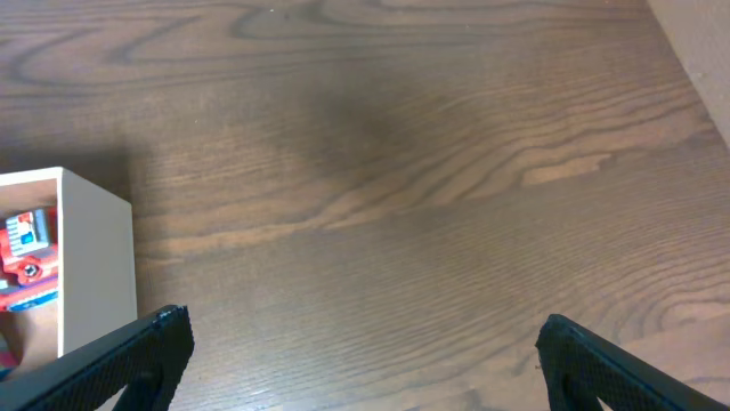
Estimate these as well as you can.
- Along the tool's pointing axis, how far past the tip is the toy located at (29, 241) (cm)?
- roughly 16.0 centimeters
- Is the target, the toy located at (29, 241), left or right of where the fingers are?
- left
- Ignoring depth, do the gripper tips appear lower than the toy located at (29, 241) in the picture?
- yes
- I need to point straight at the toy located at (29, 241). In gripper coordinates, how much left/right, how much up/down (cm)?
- left: 24.5 centimeters; down: 6.6 centimeters
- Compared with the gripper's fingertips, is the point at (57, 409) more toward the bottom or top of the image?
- bottom
